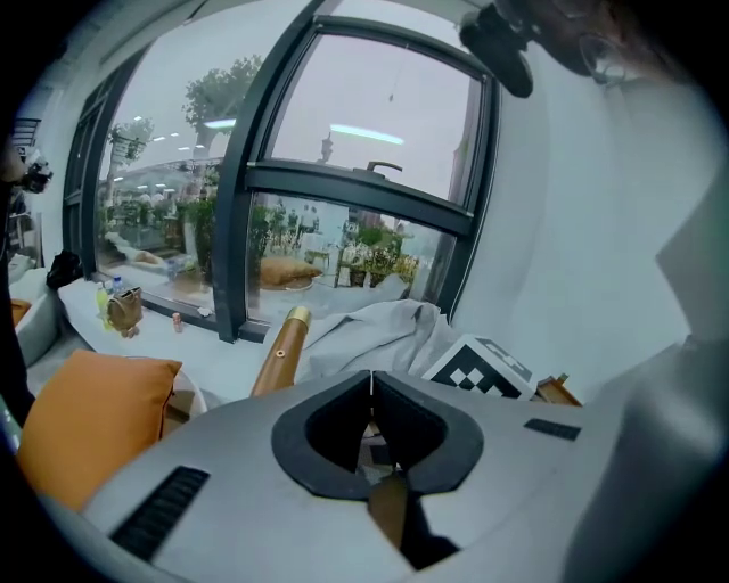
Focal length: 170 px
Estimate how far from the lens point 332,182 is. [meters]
0.499 meters

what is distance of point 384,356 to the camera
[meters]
0.469 meters

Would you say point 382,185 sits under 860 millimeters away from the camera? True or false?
true

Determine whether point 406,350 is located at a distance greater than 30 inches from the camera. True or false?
false

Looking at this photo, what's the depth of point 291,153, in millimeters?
479 millimeters

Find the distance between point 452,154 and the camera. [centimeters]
52.1 centimeters

